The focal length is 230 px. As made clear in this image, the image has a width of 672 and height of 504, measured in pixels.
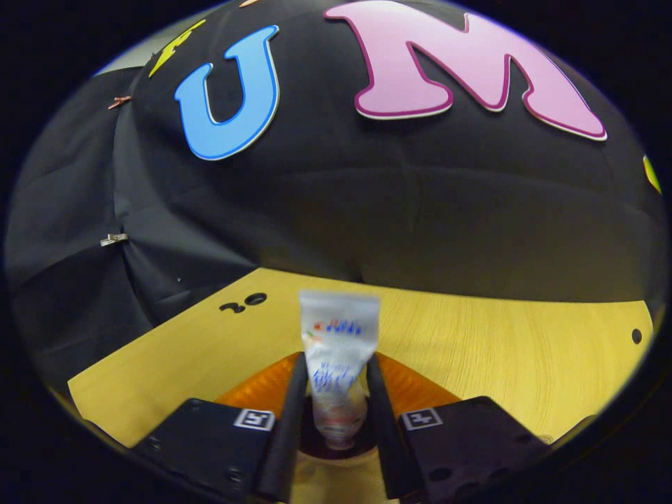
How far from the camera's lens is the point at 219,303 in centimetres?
44.4

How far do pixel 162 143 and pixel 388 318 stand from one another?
73.7cm

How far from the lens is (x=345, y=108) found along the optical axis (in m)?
0.247

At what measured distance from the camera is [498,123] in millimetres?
171

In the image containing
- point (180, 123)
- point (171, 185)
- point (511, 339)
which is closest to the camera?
point (511, 339)

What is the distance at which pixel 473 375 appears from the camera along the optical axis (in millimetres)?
189

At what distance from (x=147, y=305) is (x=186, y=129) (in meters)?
0.661

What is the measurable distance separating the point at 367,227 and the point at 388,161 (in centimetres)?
12.7

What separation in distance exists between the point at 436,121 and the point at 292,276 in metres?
0.464

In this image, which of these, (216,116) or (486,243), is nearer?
(486,243)

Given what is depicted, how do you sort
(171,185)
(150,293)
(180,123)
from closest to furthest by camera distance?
(180,123) → (171,185) → (150,293)

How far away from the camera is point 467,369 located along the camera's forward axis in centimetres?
20.0

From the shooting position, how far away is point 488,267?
29.2 cm

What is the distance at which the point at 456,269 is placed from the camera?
325 mm

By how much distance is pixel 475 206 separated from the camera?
9.96 inches

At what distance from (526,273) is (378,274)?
0.272 metres

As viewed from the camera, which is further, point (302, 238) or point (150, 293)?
point (150, 293)

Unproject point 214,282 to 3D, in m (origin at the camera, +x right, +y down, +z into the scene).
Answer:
(-0.375, 0.105, 0.618)

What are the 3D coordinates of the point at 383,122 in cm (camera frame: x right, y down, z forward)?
(6.1, -18.9, 23.9)

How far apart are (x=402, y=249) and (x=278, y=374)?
0.297 meters

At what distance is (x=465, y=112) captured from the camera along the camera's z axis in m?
0.184

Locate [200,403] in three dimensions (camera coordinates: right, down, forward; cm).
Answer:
(-5.6, 7.0, 5.9)

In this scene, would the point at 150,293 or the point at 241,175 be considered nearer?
the point at 241,175
